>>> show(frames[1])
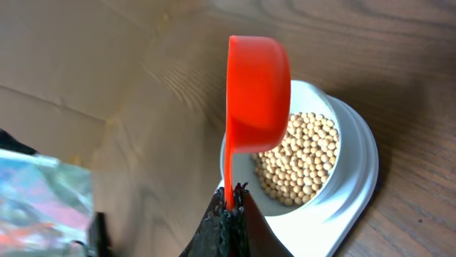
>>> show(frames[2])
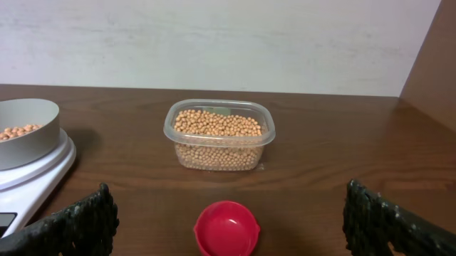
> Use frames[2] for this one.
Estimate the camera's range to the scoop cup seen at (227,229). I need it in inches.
about 9.9 in
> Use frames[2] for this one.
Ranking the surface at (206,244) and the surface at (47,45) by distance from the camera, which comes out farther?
the surface at (47,45)
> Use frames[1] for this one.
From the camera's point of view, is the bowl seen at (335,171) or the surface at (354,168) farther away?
the surface at (354,168)
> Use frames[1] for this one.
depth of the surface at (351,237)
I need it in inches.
about 8.0 in
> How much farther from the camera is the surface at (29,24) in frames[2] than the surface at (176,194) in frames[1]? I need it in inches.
3.5 in
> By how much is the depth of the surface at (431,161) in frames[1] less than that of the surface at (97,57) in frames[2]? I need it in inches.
14.6 in
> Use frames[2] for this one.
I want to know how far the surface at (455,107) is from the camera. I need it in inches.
about 20.8 in
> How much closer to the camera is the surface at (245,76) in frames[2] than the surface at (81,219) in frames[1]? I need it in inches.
17.6 in
